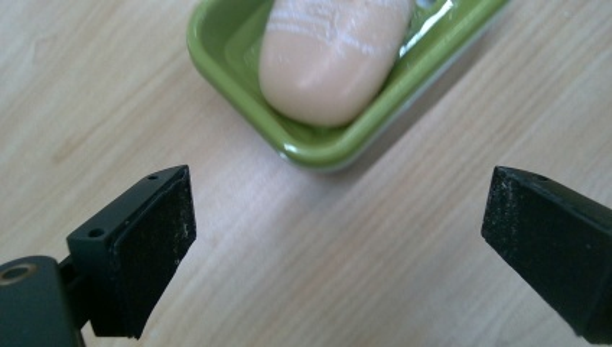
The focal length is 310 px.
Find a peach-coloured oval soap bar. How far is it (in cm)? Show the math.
Pixel: (332, 39)
Endpoints: (260, 62), (393, 62)
Apparent size = 393 - 260 = 133 px
True size ≈ 5.5 cm
Distance from the camera = focal length × true size / apparent size = 310 × 5.5 / 133 = 12.8 cm
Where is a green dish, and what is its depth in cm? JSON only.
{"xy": [225, 28], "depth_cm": 14.3}
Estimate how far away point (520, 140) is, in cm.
14.5
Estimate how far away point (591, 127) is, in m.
0.141
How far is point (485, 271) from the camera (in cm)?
14.2
